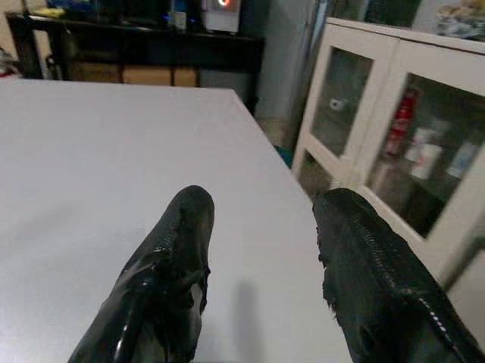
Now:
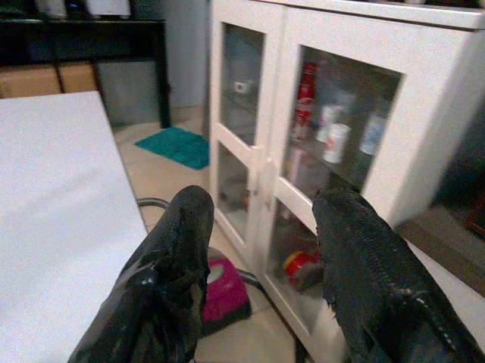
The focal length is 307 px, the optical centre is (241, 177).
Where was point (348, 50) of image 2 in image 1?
[457, 80]
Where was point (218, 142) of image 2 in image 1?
[305, 150]
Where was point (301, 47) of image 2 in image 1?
[408, 75]
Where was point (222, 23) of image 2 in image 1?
[331, 48]
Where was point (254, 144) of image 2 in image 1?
[342, 155]
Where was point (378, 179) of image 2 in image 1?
[468, 193]
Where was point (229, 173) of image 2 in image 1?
[310, 179]
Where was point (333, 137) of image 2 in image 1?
[424, 155]
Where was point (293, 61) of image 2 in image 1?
[398, 86]
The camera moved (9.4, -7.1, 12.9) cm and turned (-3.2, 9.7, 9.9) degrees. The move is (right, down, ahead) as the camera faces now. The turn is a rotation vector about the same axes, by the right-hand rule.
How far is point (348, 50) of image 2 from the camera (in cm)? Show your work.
Same point in image 1: (457, 80)
Lens distortion: small
Corrected for the turn = (457, 80) rotated by (3.2, -9.7, -9.9) degrees = (372, 42)
Disparity in x = 372 - 348 = 24 px
Pixels from centre = 372 - 241 = 131 px
Depth = (focal length * move right - pixels from centre * move ahead) / disparity = (307 * 9.4 - 131 * 12.9) / 24 = (2885.8 - 1689.9) / 24 = 1195.9 / 24 = 49.8 cm
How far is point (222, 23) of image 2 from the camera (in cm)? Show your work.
Same point in image 1: (331, 48)
Lens distortion: small
Corrected for the turn = (331, 48) rotated by (3.2, -9.7, -9.9) degrees = (254, 22)
Disparity in x = 254 - 222 = 32 px
Pixels from centre = 254 - 241 = 13 px
Depth = (focal length * move right - pixels from centre * move ahead) / disparity = (307 * 9.4 - 13 * 12.9) / 32 = (2885.8 - 167.7) / 32 = 2718.1 / 32 = 84.9 cm
